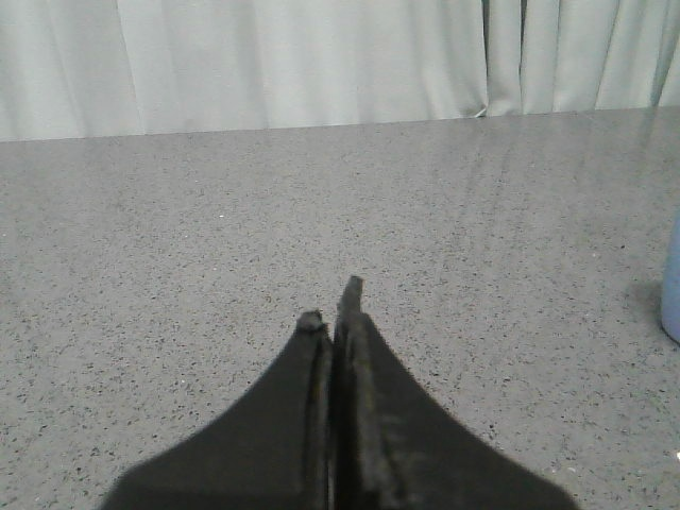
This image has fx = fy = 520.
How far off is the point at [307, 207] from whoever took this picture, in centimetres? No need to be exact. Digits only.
57

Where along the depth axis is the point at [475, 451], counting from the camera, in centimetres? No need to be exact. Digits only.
7

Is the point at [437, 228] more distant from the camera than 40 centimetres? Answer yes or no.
Yes.

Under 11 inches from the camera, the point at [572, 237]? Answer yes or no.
No.

